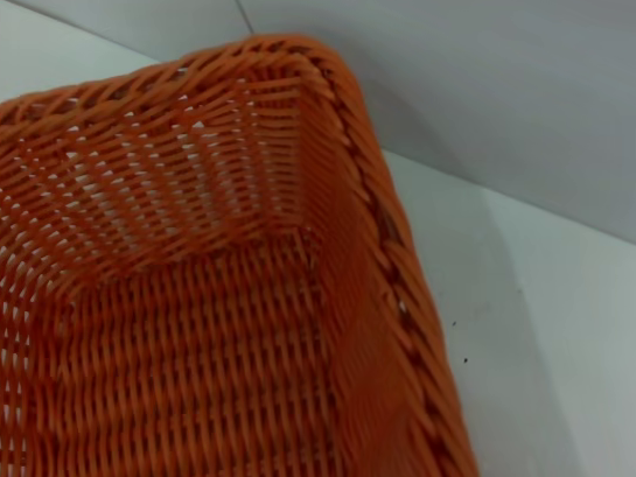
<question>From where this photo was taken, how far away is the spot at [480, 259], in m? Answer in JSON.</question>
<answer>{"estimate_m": 0.308}</answer>
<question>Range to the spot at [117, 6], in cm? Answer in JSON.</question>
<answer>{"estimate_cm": 37.6}</answer>
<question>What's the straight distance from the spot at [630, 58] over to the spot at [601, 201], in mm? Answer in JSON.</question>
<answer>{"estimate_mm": 81}</answer>
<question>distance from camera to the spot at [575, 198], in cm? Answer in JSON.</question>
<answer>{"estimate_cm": 28.6}</answer>
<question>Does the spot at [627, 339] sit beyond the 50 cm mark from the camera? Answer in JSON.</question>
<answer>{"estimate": false}</answer>
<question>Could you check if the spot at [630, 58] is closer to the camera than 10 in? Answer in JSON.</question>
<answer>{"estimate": true}</answer>
